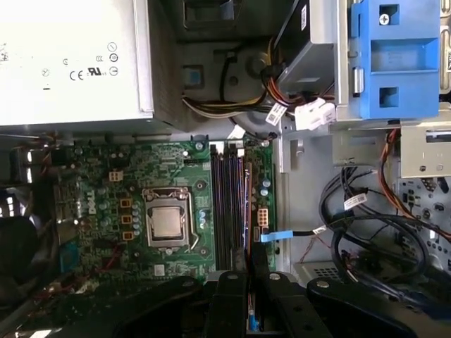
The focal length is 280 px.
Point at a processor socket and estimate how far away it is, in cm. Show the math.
Pixel: (170, 224)
Opposite edges: (167, 187), (174, 247)
Apparent size = sqrt((174 - 167)**2 + (247 - 187)**2) = 60 px
Actual size ~ 6.7 cm
Depth = focal length * actual size / apparent size = 280 * 6.7 / 60 = 31.3 cm
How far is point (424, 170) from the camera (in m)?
0.162
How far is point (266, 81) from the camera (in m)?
0.264
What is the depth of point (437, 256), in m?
0.269
